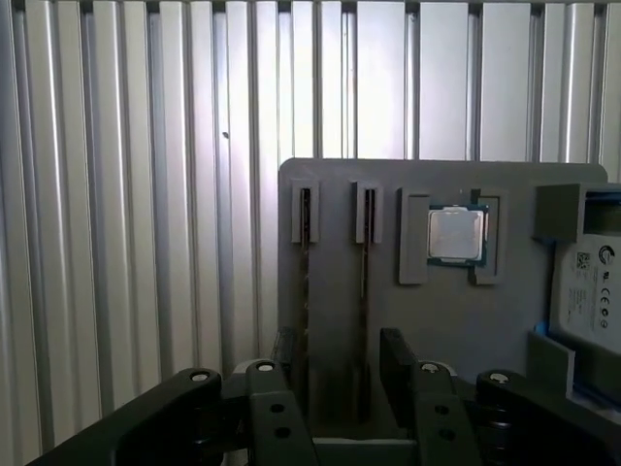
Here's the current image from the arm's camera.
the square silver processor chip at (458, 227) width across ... 0.033 meters
